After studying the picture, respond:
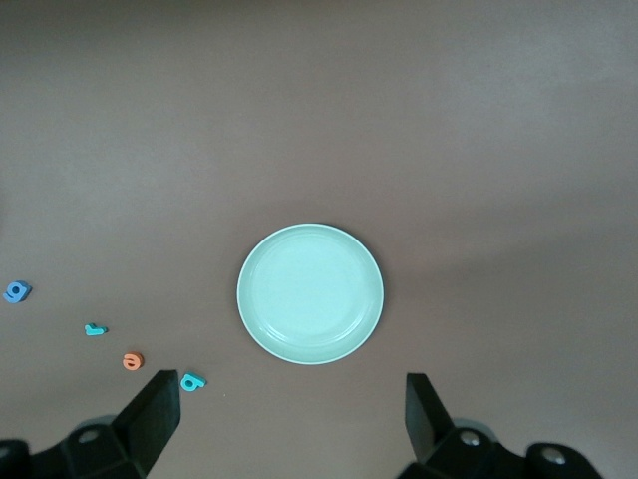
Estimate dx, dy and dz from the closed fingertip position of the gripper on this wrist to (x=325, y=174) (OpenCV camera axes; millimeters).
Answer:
(16, -149, 354)

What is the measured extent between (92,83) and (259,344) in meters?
0.410

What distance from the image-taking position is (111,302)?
0.549 meters

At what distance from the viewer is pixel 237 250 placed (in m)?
0.536

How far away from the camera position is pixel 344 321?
0.549 metres

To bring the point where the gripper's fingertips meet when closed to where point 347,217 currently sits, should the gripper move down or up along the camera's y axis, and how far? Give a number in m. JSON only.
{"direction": "up", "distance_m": 0.092}

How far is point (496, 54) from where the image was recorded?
49.1 centimetres

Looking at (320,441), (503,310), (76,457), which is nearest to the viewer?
(76,457)

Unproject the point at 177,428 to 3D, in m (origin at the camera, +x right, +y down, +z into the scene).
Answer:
(-0.219, 0.286, 0.584)

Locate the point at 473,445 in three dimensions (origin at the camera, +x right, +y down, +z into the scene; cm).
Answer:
(4.0, 5.3, 10.0)

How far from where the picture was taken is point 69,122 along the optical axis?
0.506 m

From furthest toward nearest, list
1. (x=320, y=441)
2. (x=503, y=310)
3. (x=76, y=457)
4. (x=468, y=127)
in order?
(x=320, y=441)
(x=503, y=310)
(x=468, y=127)
(x=76, y=457)

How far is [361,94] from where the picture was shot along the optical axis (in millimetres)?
499

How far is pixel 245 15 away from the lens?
0.483 metres

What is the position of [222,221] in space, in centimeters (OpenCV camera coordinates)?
(-13.5, -2.7, 52.8)

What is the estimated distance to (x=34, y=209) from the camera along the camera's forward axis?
0.526 metres

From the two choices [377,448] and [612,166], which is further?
[377,448]

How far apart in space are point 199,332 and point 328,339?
186mm

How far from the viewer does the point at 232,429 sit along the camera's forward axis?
1.916ft

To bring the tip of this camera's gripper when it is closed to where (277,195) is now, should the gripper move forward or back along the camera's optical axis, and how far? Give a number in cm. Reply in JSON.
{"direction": "forward", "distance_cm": 35.9}

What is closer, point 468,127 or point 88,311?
point 468,127

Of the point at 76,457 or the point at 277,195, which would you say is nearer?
the point at 76,457

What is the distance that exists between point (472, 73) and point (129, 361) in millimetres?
619

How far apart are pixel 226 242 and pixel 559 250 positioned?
18.25 inches

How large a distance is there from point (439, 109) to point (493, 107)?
72mm

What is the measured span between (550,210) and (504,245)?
0.078m

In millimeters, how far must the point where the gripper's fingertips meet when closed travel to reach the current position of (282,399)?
450
